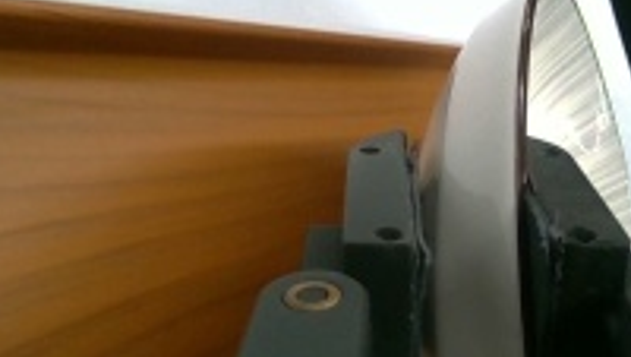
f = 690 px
range to pixel <178, 143> - 14.5 centimeters
range to the tray at <36, 197> - 11.9 centimeters
range to pixel <304, 308> - 7.3 centimeters
range to pixel <613, 349> - 7.5 centimeters
range to pixel <465, 20> - 29.3 centimeters
range to pixel <253, 213> - 15.8 centimeters
